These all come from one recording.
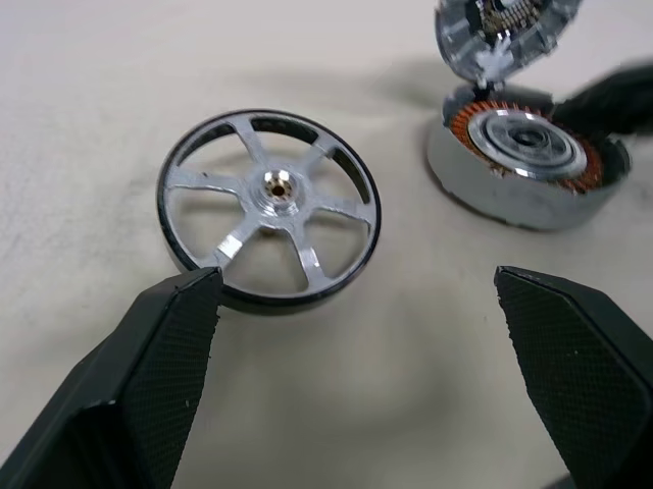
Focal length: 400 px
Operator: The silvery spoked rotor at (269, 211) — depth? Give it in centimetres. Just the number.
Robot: 15
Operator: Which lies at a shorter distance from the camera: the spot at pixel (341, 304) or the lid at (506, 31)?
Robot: spot at pixel (341, 304)
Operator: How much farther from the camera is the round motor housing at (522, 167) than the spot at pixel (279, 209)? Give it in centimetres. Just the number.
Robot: 4
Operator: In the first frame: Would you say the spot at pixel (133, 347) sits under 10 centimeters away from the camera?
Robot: Yes.
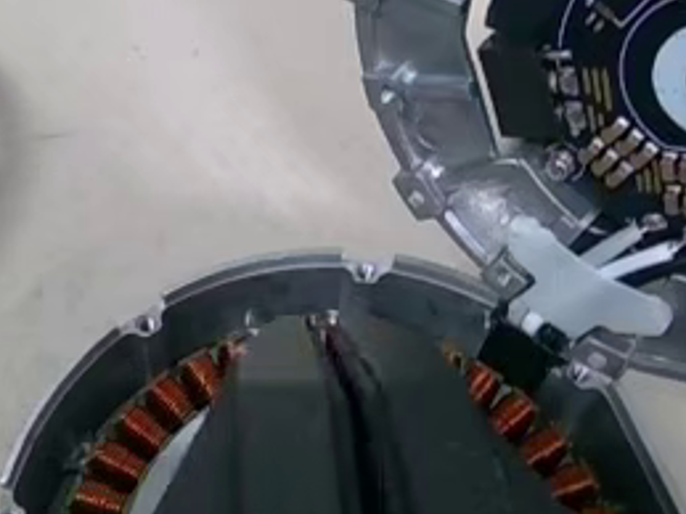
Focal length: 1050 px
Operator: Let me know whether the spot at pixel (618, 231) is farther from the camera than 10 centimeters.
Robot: Yes.
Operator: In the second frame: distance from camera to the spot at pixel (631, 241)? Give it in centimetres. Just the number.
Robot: 14
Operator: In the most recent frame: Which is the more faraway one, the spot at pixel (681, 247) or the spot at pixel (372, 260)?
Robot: spot at pixel (372, 260)
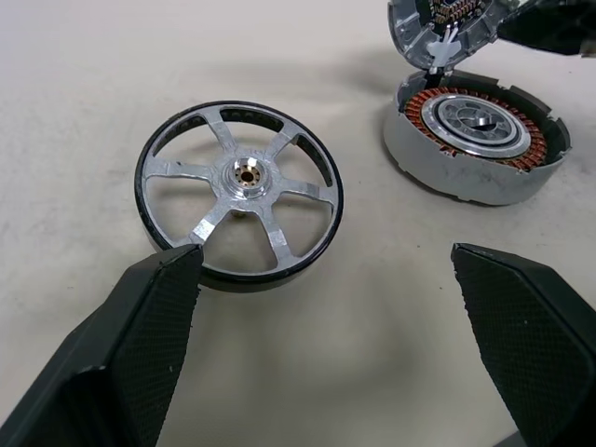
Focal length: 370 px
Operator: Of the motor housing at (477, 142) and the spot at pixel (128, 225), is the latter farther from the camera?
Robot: No.
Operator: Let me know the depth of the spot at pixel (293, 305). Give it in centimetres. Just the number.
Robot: 13
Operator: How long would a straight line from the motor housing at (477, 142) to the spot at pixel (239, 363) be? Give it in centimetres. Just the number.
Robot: 15
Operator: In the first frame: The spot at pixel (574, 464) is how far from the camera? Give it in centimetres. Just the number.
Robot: 7
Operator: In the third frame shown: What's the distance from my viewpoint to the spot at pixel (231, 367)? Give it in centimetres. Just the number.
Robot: 12
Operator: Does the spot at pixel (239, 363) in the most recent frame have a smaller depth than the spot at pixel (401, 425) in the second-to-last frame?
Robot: No.
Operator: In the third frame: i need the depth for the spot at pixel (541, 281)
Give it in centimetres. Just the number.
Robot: 7
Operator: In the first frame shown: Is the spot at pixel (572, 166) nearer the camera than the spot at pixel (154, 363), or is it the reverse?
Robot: spot at pixel (154, 363)
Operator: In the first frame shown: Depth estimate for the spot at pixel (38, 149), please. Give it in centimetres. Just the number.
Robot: 18
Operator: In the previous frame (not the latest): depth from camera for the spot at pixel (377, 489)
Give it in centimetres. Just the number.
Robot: 7
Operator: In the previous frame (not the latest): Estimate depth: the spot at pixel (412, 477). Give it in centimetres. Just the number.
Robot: 7
